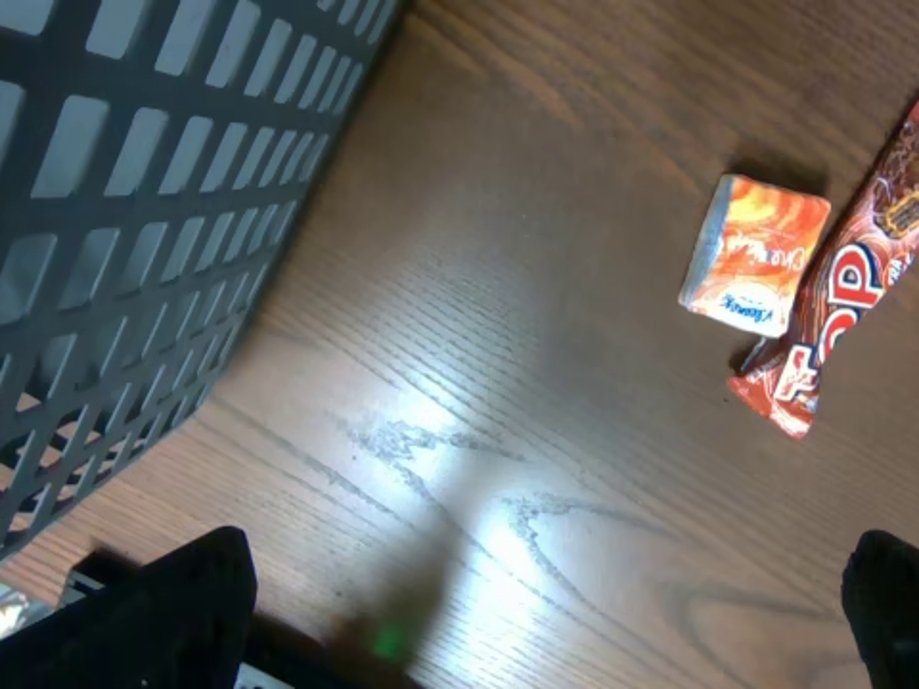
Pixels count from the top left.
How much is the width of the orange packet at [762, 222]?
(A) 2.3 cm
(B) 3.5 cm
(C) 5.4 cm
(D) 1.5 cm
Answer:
C
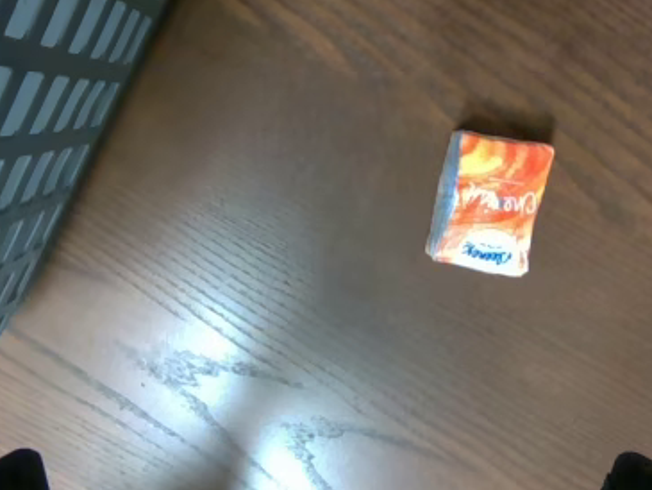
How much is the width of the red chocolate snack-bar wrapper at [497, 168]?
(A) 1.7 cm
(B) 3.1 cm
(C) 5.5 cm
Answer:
C
